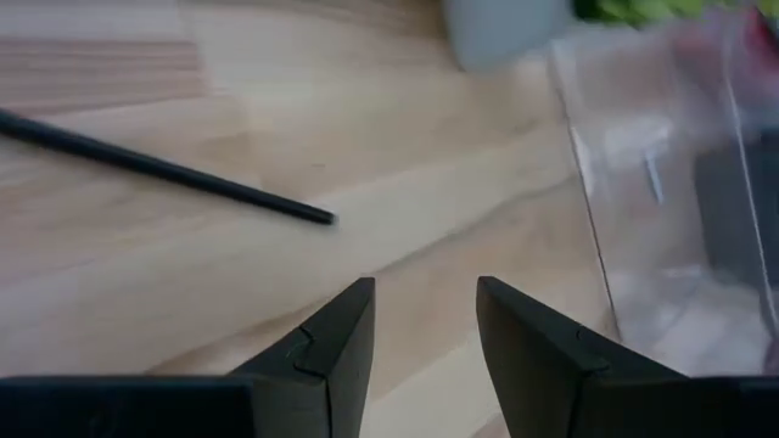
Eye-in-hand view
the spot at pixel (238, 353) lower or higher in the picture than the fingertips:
lower
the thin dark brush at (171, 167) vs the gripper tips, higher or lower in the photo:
higher
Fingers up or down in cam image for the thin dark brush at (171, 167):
up
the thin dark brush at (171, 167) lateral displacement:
left: 8.1 cm
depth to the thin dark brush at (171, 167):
12.5 cm
